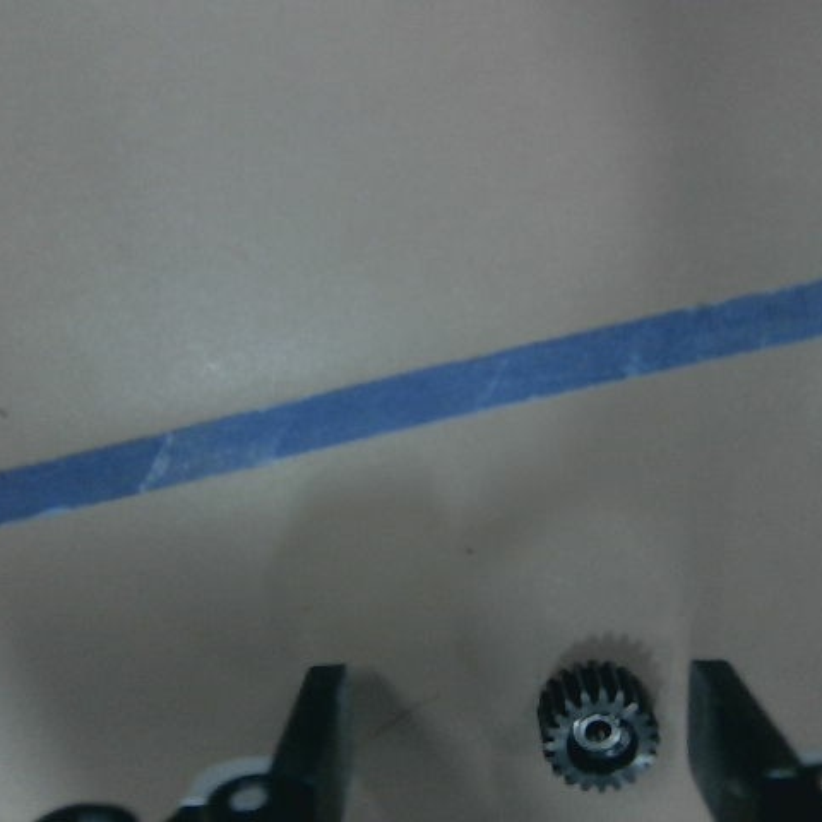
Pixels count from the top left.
(1) I'm wondering whether the black gear is less wide than 0.4 inches. Return a boolean.
Solution: False
